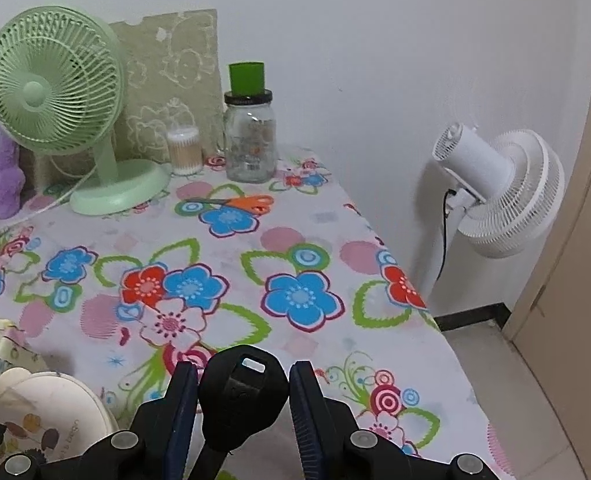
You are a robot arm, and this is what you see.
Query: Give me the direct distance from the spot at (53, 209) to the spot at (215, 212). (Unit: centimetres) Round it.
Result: About 29 centimetres.
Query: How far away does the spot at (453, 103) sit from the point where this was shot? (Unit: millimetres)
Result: About 709 millimetres.
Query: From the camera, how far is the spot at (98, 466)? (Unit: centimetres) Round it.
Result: About 6 centimetres.
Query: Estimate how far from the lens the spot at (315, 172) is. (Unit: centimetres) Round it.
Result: About 59 centimetres.
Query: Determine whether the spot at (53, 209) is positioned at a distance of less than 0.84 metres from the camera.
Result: Yes.
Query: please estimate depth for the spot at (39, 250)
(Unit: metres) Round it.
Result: About 0.40 metres.
